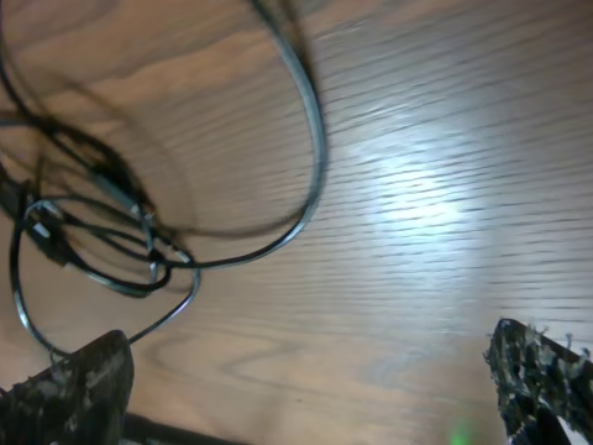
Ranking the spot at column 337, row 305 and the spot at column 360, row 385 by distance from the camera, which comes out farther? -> The spot at column 360, row 385.
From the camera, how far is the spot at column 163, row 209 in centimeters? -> 24.3 cm.
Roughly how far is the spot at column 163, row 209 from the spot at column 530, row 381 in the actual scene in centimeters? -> 21.2 cm.
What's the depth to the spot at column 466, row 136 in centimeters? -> 14.7 cm.
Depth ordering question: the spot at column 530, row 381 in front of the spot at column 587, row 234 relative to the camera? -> Yes.
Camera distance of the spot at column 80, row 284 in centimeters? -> 35.4 cm.
